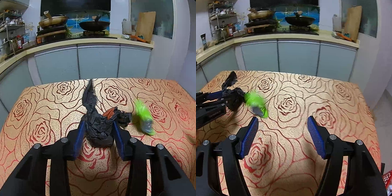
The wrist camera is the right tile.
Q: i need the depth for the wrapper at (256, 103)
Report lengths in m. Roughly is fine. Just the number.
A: 0.21
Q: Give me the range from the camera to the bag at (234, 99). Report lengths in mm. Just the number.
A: 220
